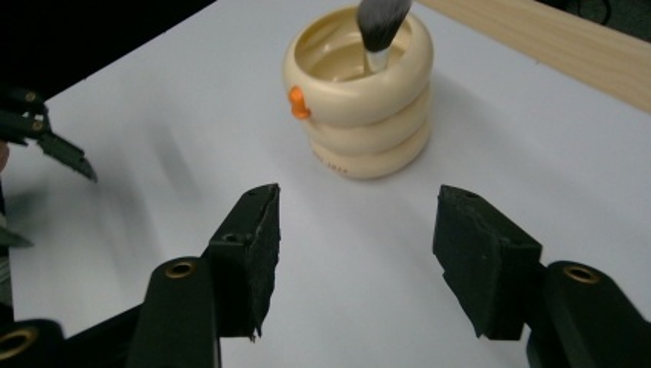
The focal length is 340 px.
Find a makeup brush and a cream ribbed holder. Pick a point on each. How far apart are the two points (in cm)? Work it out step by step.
Makeup brush: at (383, 25), depth ~ 15.7 cm
Cream ribbed holder: at (360, 111), depth ~ 20.4 cm
Difference in the image plane ~ 3.1 cm
Depth difference = 20.4 - 15.7 = 4.7 cm
Total distance = sqrt(difference in the image plane**2 + depth difference**2) = sqrt(3.1**2 + 4.7**2) = 5.6 cm
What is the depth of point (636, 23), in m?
1.173
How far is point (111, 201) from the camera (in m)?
0.338
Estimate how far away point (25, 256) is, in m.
0.328
